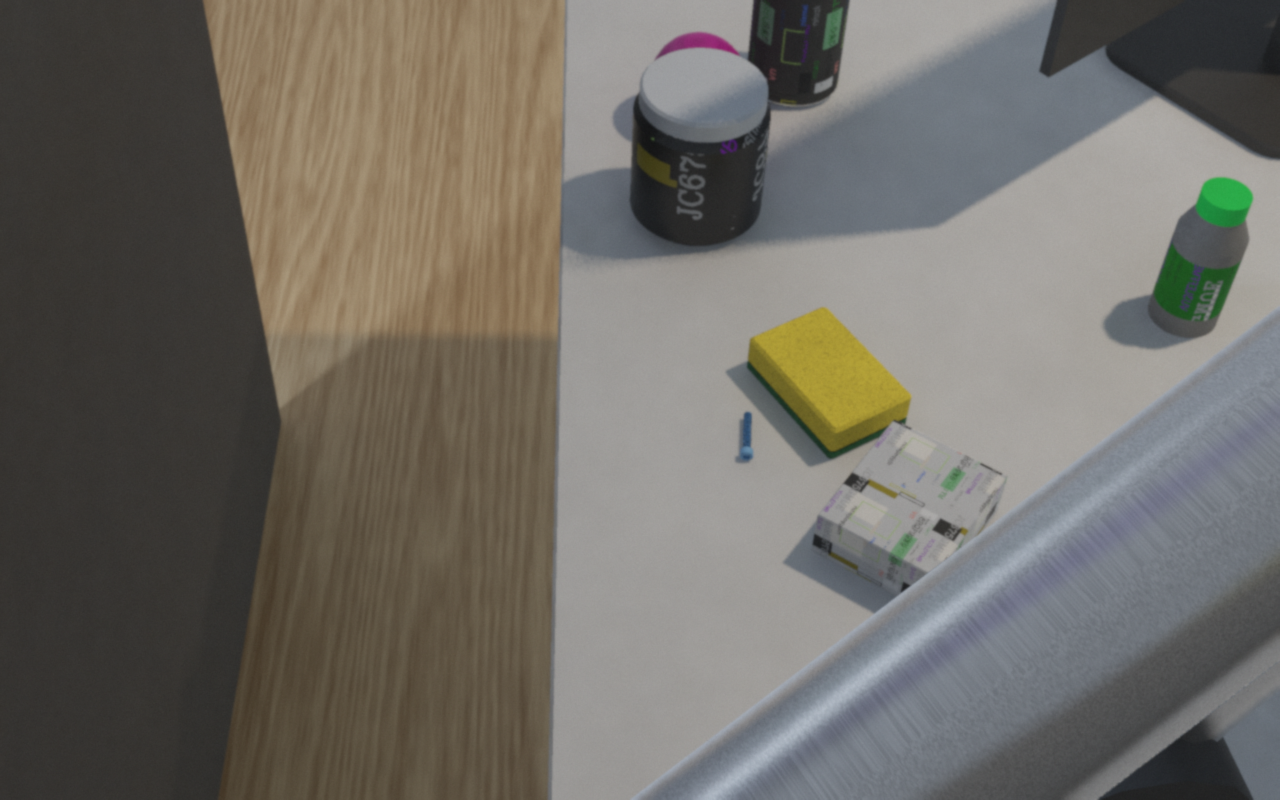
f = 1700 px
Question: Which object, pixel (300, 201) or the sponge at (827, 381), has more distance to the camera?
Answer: Pixel (300, 201)

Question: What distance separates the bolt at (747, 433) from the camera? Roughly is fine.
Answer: Roughly 39 inches

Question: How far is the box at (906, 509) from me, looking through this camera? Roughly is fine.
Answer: Roughly 36 inches

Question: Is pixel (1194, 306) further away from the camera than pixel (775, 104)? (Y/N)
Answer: N

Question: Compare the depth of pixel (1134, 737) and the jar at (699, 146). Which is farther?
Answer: The jar at (699, 146)

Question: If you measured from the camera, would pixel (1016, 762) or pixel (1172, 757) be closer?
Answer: Pixel (1016, 762)

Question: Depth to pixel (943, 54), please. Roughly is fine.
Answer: Roughly 49 inches

